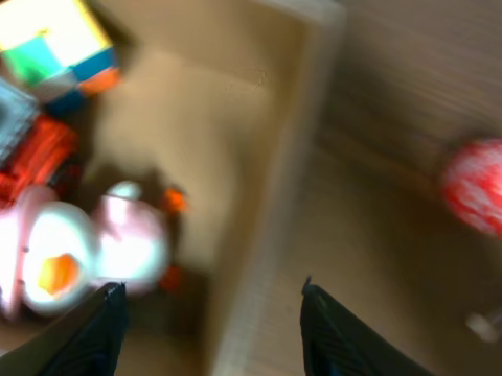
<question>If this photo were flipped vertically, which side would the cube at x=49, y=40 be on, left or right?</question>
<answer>left</answer>
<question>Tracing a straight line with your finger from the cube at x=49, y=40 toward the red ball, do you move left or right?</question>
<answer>right</answer>
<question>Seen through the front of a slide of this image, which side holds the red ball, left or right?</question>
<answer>right</answer>
